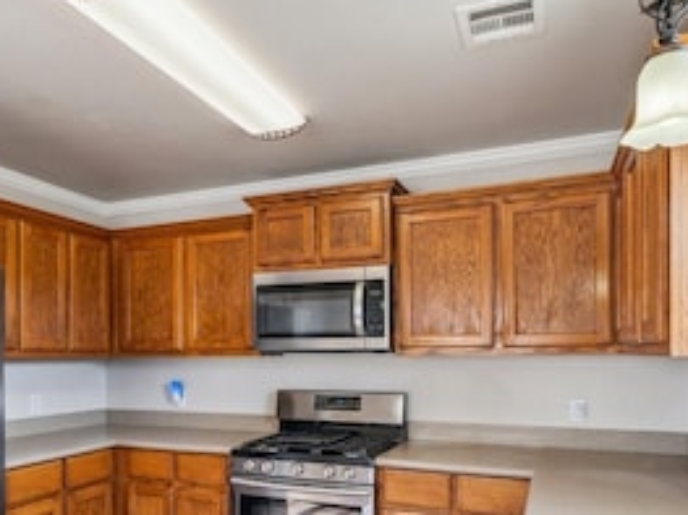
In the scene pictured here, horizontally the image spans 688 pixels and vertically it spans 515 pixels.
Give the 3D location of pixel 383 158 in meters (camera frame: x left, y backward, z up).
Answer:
(-0.19, -3.49, 0.50)

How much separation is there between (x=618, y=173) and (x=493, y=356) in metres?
1.07

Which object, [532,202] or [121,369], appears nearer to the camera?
[532,202]

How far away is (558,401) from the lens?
122 inches

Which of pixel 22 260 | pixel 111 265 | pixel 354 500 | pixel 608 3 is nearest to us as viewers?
pixel 608 3

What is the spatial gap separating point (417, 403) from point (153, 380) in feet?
6.05

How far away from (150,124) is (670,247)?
2.22 meters

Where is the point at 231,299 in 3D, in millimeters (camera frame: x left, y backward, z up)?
(688, -3518, -282)

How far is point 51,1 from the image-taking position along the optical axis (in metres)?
1.95

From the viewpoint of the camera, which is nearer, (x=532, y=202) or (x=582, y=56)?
(x=582, y=56)

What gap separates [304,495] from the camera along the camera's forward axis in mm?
2735

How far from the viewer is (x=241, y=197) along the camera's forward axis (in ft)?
11.9

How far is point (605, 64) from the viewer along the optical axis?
8.22ft

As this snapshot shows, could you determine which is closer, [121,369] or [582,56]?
[582,56]

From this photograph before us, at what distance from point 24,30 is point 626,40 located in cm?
206

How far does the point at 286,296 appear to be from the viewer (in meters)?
3.28

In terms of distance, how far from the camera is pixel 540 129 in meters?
3.13

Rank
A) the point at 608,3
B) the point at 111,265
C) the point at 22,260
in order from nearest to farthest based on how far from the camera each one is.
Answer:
the point at 608,3 → the point at 22,260 → the point at 111,265

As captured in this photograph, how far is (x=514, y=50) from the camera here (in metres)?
2.38

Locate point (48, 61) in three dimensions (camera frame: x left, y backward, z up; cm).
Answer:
(111, -230, 69)

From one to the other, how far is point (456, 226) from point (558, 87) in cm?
77

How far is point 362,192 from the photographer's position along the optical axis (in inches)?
128

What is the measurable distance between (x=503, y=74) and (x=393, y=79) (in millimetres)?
427
